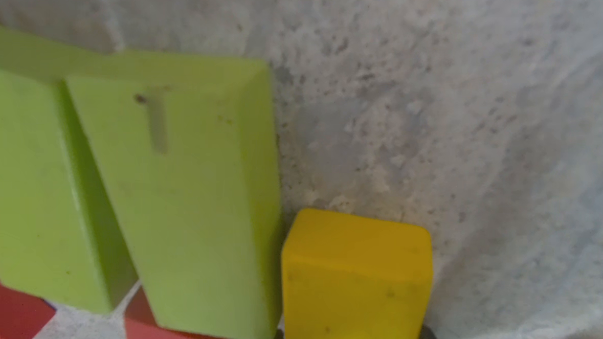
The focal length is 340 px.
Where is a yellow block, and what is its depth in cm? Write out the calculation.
Location: (355, 263)
Edge pixels: (284, 321), (421, 321)
Size in the image = 421 − 284 = 137 px
True size ≈ 3.0 cm
Depth = focal length × true size ÷ size in the image = 340 × 3.0 ÷ 137 = 7.4 cm
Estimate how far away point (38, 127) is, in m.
0.061
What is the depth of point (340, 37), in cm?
6.0
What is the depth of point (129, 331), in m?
0.089
